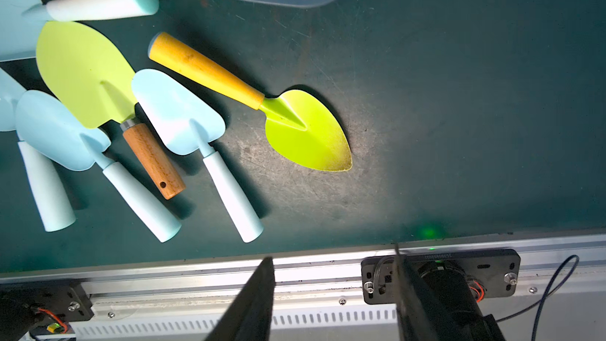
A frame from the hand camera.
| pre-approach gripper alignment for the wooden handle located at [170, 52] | 14.3 centimeters left / 5.1 centimeters up |
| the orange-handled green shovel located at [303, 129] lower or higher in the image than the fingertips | higher |
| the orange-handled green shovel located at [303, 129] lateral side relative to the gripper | left |
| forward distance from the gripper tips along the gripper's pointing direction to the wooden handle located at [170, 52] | 15.8 centimeters |
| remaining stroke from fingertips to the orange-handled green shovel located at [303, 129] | 17.9 centimeters |
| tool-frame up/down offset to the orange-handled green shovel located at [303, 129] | 2.6 centimeters down |
